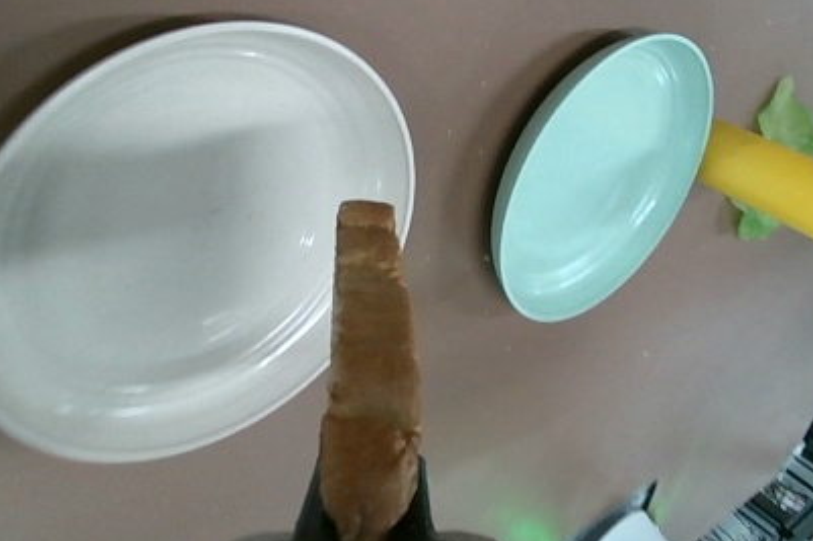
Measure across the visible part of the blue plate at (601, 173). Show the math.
True size: about 19.5 cm
Edge pixels: (528, 317), (668, 36)
Apparent size = sqrt((668 - 528)^2 + (317 - 36)^2) = 314 px
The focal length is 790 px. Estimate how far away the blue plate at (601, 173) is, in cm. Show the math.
Depth = focal length * true size / apparent size = 790 * 19.5 / 314 = 49.1 cm
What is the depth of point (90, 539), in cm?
37.8
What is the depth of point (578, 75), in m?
0.433
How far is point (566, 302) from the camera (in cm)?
54.0
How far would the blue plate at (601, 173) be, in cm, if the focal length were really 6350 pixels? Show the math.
Depth = focal length * true size / apparent size = 6350 * 19.5 / 314 = 394.3 cm
